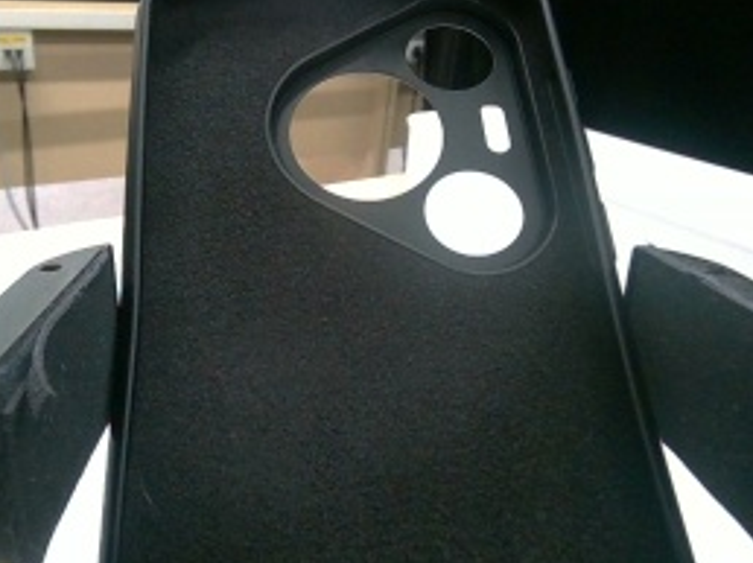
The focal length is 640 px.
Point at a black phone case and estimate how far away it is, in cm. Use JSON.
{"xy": [386, 465], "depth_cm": 8.8}
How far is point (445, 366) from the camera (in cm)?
9.3
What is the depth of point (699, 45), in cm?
90.1
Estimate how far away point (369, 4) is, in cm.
11.6
